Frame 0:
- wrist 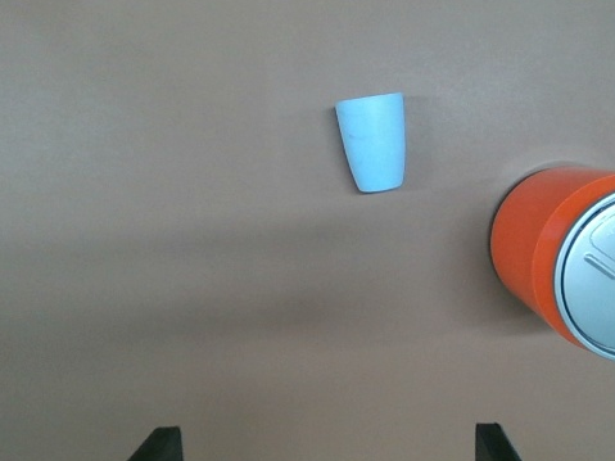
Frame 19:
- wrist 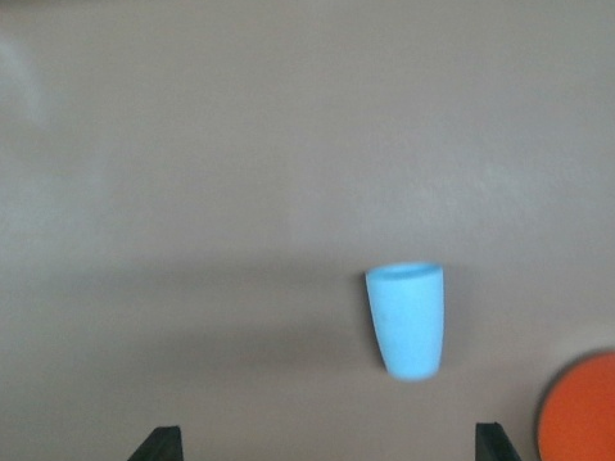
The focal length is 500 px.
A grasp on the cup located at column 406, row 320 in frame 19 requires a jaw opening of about 70 millimetres.
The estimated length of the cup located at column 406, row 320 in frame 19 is 121 millimetres.
